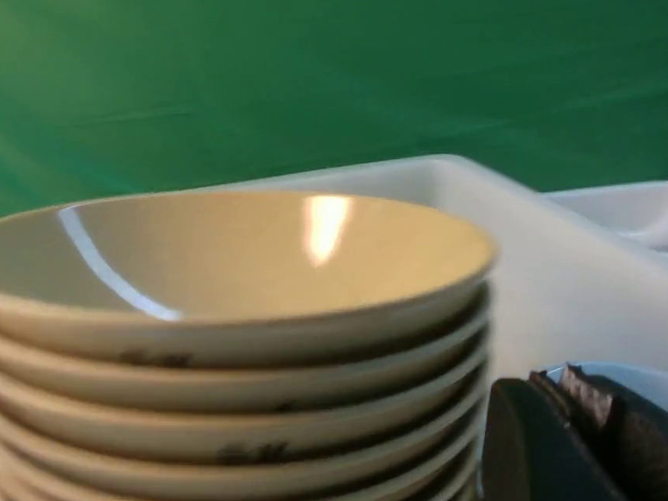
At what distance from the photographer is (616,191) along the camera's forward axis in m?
0.682

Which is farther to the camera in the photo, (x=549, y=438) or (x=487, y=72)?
(x=487, y=72)

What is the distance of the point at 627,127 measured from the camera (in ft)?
2.263

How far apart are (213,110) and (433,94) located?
203 millimetres

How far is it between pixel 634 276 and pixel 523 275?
129 millimetres

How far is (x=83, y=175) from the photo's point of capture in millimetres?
639

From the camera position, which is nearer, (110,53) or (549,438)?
(549,438)

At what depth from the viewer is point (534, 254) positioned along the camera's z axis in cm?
53.4

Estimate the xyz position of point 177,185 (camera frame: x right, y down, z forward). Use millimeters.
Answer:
(-147, -61, 653)

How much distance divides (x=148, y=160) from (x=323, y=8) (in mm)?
208

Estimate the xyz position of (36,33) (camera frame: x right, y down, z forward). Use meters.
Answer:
(-0.257, -0.188, 0.594)

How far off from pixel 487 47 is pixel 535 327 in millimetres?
266

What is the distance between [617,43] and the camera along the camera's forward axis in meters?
0.663

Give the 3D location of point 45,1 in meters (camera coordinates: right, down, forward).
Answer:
(-0.246, -0.213, 0.587)

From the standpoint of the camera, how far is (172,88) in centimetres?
62.4

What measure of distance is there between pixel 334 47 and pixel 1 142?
1.025ft

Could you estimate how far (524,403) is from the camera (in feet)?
0.349

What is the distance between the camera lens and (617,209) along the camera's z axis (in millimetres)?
683

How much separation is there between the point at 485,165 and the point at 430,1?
160 millimetres

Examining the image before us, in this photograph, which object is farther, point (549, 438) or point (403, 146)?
point (403, 146)

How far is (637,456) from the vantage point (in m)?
0.101
